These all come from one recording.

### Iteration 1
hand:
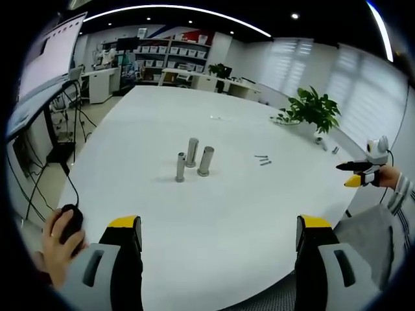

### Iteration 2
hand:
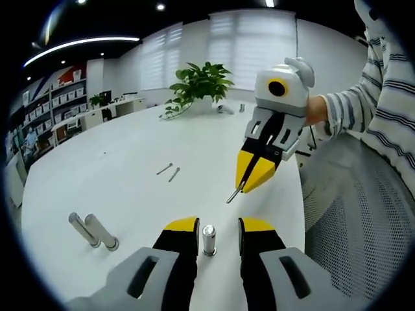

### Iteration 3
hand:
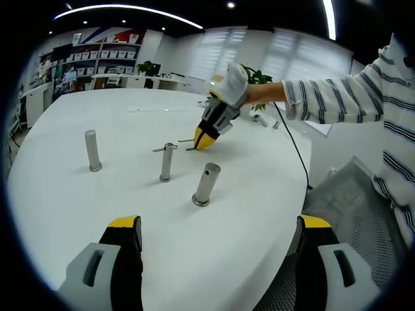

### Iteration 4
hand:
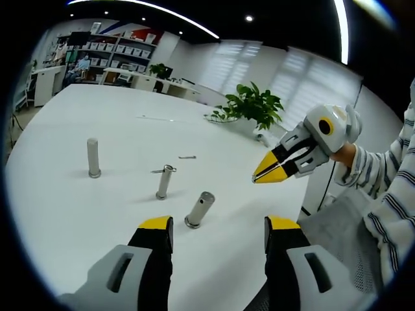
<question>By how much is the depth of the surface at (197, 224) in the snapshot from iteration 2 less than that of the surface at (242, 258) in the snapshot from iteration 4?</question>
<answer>0.08 meters.</answer>
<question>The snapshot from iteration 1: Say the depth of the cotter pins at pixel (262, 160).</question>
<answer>0.41 meters.</answer>
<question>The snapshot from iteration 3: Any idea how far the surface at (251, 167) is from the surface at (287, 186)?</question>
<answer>0.11 meters.</answer>
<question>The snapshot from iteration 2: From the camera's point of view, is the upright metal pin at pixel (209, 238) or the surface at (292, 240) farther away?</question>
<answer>The surface at (292, 240).</answer>
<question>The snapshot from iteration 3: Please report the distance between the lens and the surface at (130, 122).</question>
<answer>0.33 meters.</answer>
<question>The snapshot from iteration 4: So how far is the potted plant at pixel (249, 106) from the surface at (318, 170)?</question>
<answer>1.97 meters.</answer>
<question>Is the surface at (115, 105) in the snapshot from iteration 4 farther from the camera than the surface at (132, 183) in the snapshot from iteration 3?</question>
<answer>Yes.</answer>
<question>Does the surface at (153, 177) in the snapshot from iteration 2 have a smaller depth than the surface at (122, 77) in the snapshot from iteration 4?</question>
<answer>Yes.</answer>
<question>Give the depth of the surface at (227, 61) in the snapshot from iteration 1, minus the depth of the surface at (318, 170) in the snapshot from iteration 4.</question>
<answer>2.55 meters.</answer>
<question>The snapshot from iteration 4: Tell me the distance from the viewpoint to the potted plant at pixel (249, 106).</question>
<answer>0.80 meters.</answer>
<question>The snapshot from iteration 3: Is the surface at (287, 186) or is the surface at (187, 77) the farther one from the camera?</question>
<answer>The surface at (187, 77).</answer>
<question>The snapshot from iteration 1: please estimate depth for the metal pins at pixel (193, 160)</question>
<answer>0.30 meters.</answer>
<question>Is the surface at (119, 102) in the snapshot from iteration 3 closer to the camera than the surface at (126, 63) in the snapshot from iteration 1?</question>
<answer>Yes.</answer>
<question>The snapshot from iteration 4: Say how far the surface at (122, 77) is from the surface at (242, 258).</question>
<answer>4.72 meters.</answer>
